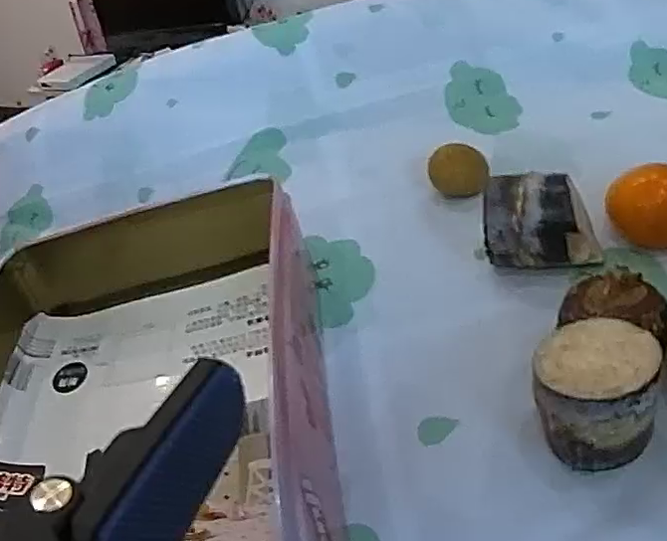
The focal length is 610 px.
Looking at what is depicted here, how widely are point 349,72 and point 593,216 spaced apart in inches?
7.70

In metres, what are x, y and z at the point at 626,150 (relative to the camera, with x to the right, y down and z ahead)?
(0.149, -0.061, 0.282)

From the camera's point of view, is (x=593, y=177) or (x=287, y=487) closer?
(x=287, y=487)

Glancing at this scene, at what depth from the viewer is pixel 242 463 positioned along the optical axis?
0.200 m

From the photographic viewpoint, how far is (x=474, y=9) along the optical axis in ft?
1.211

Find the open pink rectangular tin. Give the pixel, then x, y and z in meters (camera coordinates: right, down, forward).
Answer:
(300, 404), at (-0.011, 0.038, 0.174)

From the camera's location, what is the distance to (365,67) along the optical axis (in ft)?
1.232

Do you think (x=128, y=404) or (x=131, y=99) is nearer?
(x=128, y=404)

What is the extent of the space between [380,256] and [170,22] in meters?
1.830

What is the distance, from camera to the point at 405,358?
0.719ft

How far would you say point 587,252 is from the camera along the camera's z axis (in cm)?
21.9

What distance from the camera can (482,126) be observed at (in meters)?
0.339

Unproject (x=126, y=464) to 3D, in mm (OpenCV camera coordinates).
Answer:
(-32, 29, 85)

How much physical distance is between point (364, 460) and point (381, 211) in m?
0.142

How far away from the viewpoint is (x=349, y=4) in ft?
1.279

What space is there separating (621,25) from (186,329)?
12.77 inches

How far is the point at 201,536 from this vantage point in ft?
0.594

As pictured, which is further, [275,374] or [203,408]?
[275,374]
